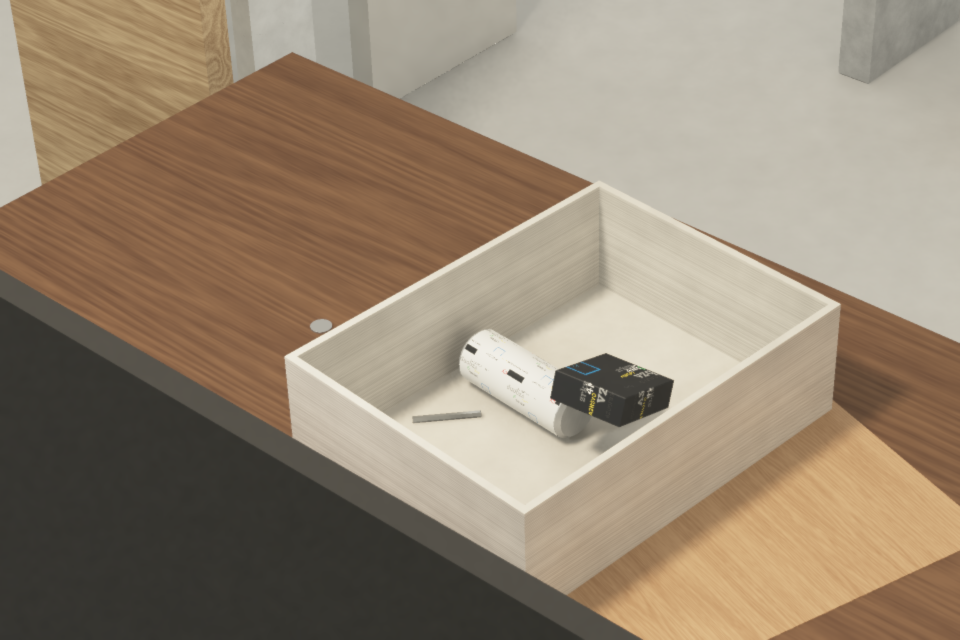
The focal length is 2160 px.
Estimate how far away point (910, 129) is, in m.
3.65
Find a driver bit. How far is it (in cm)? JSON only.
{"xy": [446, 416], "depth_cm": 201.0}
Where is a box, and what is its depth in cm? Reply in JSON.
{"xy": [611, 389], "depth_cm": 189.1}
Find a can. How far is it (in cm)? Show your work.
Position in the image: (518, 381)
Edge pixels: (465, 345), (588, 421)
Apparent size = sqrt((588 - 465)**2 + (421 - 345)**2) = 145 px
Actual size ~ 13.9 cm
Depth = focal length * actual size / apparent size = 2160 * 13.9 / 145 = 207.1 cm
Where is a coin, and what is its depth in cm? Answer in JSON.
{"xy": [321, 326], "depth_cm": 214.2}
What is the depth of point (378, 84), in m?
3.71
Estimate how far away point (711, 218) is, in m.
3.44
